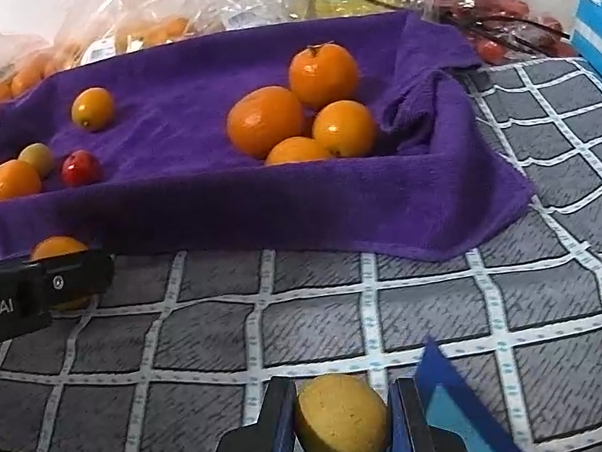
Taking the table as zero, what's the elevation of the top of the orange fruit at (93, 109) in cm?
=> 4.0
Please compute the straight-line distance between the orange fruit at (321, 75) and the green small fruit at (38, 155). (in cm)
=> 19.5
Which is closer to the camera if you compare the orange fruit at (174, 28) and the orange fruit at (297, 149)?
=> orange fruit at (297, 149)
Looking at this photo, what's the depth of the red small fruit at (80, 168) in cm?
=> 24.5
